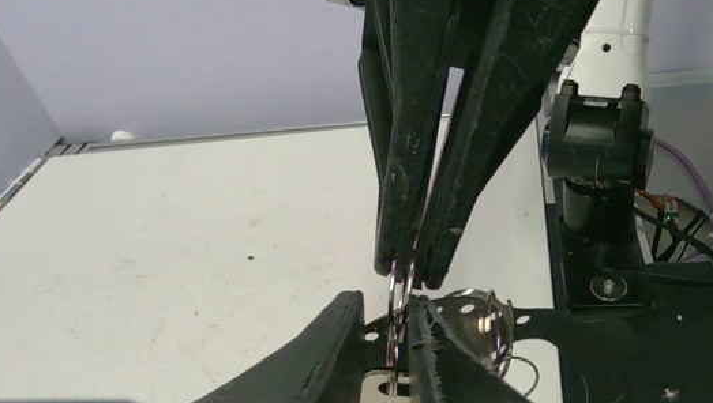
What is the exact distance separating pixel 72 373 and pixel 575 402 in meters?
0.447

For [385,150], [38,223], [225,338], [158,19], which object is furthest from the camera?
[158,19]

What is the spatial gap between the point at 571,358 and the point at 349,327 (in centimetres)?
38.2

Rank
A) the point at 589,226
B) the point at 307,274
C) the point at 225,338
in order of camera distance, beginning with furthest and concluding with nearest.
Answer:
1. the point at 307,274
2. the point at 225,338
3. the point at 589,226

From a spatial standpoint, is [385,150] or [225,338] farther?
[225,338]

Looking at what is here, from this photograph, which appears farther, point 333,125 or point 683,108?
point 333,125

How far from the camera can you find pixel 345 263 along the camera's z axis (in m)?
0.591

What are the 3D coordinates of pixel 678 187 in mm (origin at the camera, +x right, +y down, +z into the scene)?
(326, -15, 572)

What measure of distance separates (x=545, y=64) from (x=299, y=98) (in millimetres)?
757

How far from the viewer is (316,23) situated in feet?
2.602

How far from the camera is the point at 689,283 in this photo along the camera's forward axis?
1.538ft

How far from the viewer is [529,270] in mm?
531

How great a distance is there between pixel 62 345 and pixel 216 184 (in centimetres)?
25.9

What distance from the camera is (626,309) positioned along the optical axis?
0.466 m

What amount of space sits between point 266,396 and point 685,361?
0.435m

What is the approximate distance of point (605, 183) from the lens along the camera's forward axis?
458 mm

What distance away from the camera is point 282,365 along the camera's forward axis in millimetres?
94

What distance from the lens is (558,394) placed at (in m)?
0.424

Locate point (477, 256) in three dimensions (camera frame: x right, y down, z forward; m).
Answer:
(0.117, 0.053, 0.559)

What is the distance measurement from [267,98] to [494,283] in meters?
0.486

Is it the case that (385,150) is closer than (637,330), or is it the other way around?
(385,150)

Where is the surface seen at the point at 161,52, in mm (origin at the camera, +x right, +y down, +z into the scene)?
(-271, -208, 866)

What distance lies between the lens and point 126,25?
0.851m
